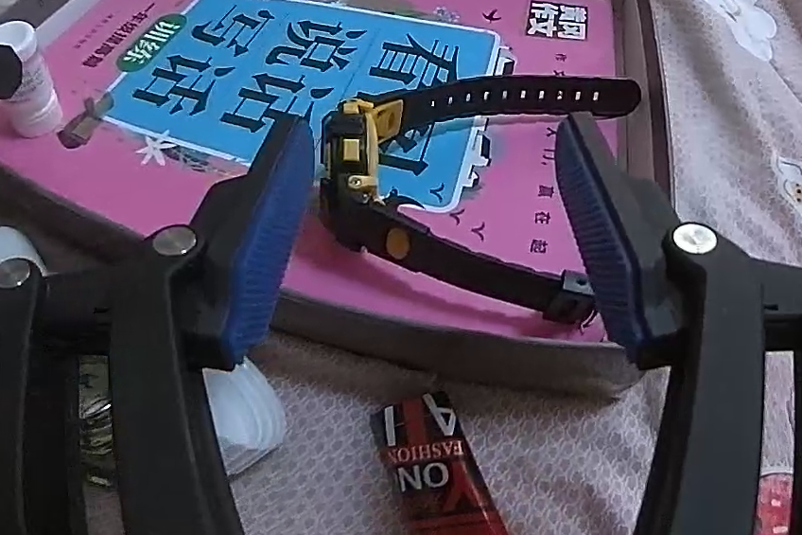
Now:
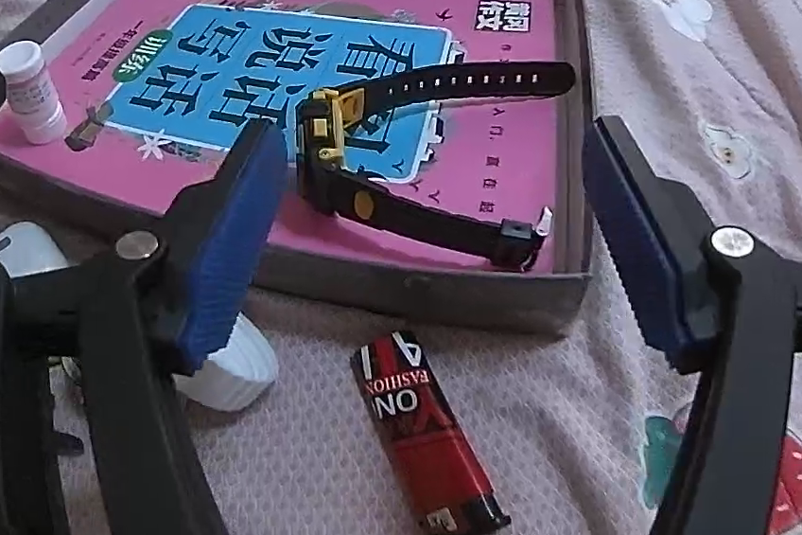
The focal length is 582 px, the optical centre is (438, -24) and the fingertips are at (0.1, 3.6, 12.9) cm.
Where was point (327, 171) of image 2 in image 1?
[357, 202]
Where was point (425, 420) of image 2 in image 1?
[456, 499]
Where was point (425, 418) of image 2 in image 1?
[456, 496]
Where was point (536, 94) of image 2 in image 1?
[595, 113]
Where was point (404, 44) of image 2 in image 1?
[446, 46]
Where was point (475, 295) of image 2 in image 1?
[521, 357]
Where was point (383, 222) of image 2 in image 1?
[418, 263]
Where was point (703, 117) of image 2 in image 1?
[775, 149]
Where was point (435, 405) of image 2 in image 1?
[469, 482]
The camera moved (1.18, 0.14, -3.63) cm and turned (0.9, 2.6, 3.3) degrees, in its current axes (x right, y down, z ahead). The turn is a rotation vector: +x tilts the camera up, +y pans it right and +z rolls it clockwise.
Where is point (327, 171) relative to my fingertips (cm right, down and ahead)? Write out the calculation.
Same point in image 1: (357, 202)
Lens distortion: small
Without the rotation = (357, 202) rotated by (-0.9, -2.6, -3.3) degrees = (343, 219)
Shift in y = 219 - 171 = 48 px
Pixels from centre = 219 - (-24) = 243 px
Depth = (focal length * move down - pixels from centre * move ahead) / shift = (582 * 0.14 - 243 * (-3.63)) / 48 = (81.48 - (-882.09)) / 48 = 963.57 / 48 = 20.1 cm
Right of the camera ≈ -4.1 cm
Down from the camera ≈ 7.1 cm
From the fingertips = (right, down, depth) - fingertips = (-4.1, 7.1, 20.1) - (0.1, 3.6, 12.9) = (-4.2, 3.5, 7.2) cm
If I closed now, would that point be between the fingertips? no
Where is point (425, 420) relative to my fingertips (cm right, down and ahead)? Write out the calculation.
Same point in image 1: (456, 499)
Lens distortion: too large to triangulate
Depth by eye ≈ 14.0 cm
Right of the camera ≈ -0.4 cm
Down from the camera ≈ 13.6 cm
From the fingertips = (right, down, depth) - fingertips = (-0.4, 13.6, 14.0) - (0.1, 3.6, 12.9) = (-0.5, 10.0, 1.1) cm
If I closed now, would that point be between the fingertips? no
